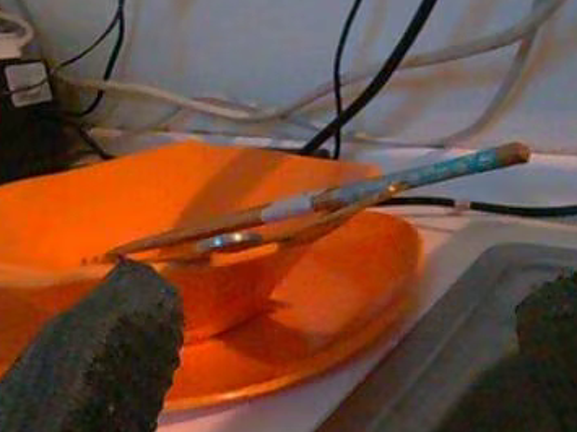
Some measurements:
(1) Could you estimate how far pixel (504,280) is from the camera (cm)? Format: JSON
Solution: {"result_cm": 31.6}
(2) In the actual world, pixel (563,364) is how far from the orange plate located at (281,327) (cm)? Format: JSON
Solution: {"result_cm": 20.7}
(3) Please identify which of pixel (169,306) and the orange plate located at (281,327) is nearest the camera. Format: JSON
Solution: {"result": "pixel (169,306)"}
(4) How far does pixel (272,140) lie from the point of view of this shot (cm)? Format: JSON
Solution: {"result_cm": 47.8}
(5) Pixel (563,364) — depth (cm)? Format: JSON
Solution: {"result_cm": 8.9}
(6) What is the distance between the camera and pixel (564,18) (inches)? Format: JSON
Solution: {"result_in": 14.0}
